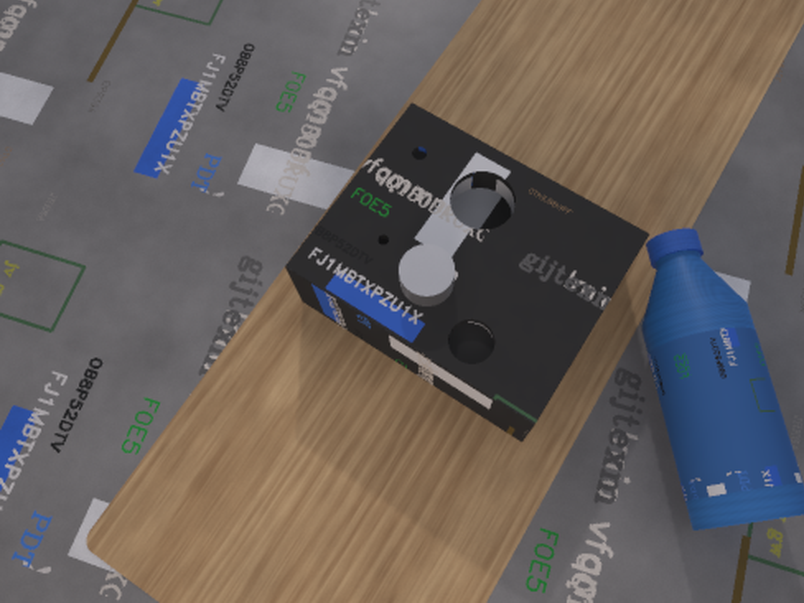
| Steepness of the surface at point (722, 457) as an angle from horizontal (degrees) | 32 deg |
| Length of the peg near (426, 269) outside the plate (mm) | 16mm |
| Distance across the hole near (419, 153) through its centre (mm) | 9mm |
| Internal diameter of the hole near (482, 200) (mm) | 37mm |
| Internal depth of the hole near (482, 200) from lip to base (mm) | 20mm |
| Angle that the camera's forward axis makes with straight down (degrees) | 19 deg |
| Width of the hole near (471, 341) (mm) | 25mm |
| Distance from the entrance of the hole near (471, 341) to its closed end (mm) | 7mm |
